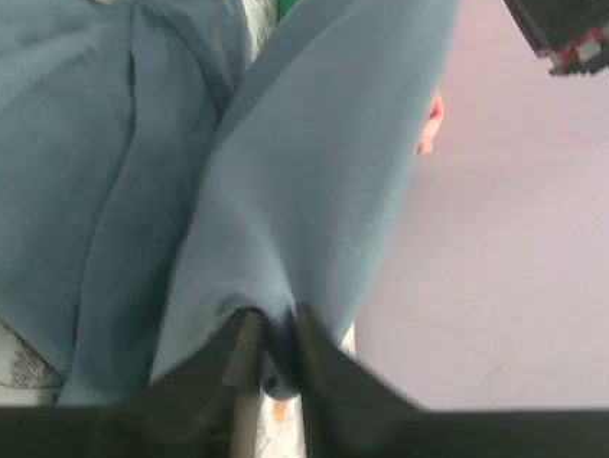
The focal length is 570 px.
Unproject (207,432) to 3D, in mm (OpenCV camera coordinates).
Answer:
(-11, 23, 63)

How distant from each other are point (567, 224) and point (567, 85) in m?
0.190

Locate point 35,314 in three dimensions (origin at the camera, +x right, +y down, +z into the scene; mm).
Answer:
(-93, 29, 191)

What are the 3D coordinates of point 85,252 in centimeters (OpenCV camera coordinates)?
(-8.6, 0.9, 21.9)

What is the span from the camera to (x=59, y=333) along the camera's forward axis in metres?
0.201

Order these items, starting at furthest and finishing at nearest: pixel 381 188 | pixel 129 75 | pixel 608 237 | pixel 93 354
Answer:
pixel 608 237 > pixel 129 75 > pixel 93 354 > pixel 381 188

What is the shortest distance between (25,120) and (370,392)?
0.163 metres

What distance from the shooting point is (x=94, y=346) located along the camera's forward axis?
212 millimetres

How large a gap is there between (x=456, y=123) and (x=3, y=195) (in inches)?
28.74

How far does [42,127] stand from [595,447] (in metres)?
0.207

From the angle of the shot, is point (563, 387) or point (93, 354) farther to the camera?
point (563, 387)

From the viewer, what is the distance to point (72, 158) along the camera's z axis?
21.6cm

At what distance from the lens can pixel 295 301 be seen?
0.154 meters

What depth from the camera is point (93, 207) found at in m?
0.227

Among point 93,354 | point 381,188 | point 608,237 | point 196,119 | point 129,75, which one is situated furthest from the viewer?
point 608,237

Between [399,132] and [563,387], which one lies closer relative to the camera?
[399,132]

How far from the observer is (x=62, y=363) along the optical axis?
202 mm

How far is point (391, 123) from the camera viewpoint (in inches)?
7.08

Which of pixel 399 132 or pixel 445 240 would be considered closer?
pixel 399 132

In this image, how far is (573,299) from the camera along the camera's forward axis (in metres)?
0.782

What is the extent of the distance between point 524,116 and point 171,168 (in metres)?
0.662

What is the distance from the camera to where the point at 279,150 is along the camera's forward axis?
17.9cm

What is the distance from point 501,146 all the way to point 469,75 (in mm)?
111
